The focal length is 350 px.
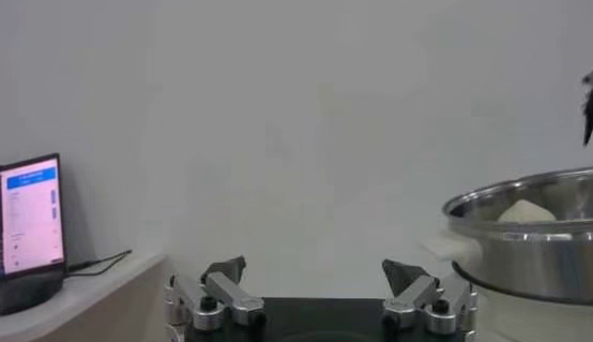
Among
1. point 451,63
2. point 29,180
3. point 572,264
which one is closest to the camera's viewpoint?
point 572,264

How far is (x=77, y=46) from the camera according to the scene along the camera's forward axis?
0.76m

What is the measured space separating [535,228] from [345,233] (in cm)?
44.7

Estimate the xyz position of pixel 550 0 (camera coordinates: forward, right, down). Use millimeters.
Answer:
(669, 488, -326)

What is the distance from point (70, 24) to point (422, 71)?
0.75 metres

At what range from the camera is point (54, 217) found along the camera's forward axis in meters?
0.73

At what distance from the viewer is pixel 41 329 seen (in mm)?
427

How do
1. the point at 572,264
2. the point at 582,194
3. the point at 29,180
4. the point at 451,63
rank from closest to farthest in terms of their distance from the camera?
the point at 572,264
the point at 582,194
the point at 451,63
the point at 29,180

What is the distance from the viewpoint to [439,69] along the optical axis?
0.69m

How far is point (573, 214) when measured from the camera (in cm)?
48.2

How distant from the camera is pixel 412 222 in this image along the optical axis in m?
0.71

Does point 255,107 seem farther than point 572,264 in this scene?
Yes

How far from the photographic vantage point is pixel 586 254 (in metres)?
0.28

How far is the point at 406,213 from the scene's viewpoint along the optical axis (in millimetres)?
714

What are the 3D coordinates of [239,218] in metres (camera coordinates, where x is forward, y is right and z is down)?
(0.744, -0.121, 0.100)

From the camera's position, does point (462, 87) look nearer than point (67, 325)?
Yes

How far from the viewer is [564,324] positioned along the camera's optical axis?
0.30 m

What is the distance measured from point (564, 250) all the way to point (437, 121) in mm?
448

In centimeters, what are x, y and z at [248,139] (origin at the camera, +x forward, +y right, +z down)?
(73.6, -9.9, -6.4)

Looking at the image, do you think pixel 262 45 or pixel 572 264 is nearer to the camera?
pixel 572 264

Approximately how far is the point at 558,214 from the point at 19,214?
0.99 m

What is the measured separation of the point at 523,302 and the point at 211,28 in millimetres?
703

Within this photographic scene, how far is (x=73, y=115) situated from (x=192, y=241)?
1.241 feet
